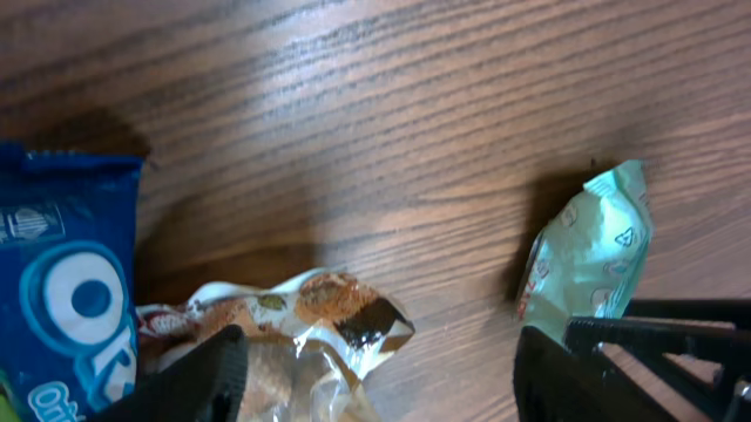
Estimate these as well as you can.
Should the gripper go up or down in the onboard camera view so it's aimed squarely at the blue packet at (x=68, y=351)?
Down.
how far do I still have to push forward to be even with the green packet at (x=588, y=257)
About 94 mm.
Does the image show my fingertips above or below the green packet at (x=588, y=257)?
Below.
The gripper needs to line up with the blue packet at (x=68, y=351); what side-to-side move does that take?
Left: 91 mm.
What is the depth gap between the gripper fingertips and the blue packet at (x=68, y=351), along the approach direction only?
About 11 mm.
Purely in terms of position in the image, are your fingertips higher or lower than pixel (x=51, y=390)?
Higher.
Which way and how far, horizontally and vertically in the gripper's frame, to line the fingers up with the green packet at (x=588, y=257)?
Right: 109 mm / down: 34 mm.
